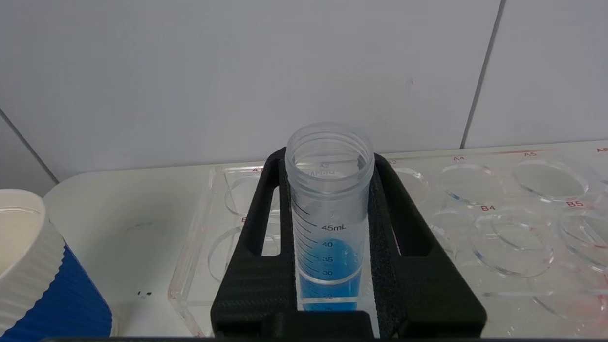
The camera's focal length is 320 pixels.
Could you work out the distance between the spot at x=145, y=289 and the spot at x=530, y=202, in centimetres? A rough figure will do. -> About 30 centimetres, straight-line.
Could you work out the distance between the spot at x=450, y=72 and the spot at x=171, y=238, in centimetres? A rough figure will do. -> About 26 centimetres, straight-line.
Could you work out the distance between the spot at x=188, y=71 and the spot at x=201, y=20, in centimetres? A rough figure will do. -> About 4 centimetres, straight-line.
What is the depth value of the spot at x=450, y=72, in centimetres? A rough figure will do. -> Maybe 25 centimetres.
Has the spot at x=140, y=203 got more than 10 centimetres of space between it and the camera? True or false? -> true
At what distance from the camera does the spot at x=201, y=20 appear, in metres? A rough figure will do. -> It's 0.23 metres away.
